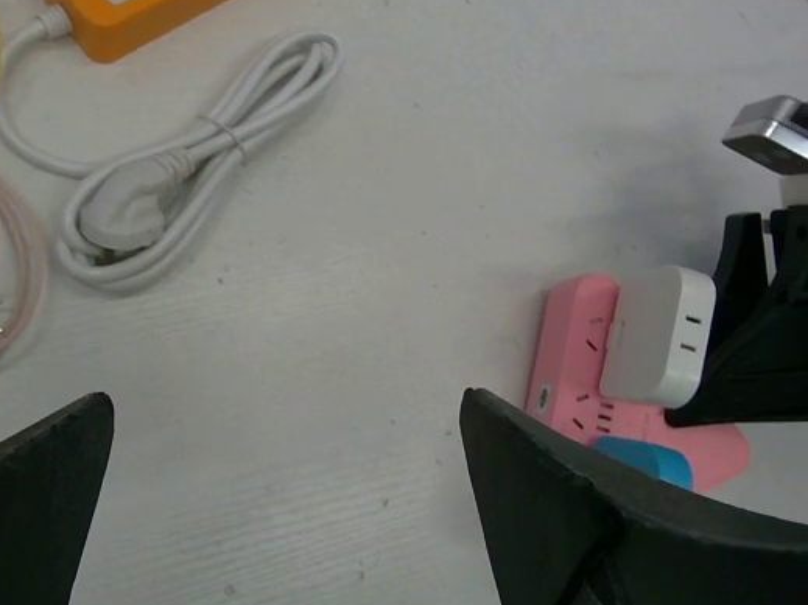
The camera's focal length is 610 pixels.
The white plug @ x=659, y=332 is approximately 1.9 in in width.
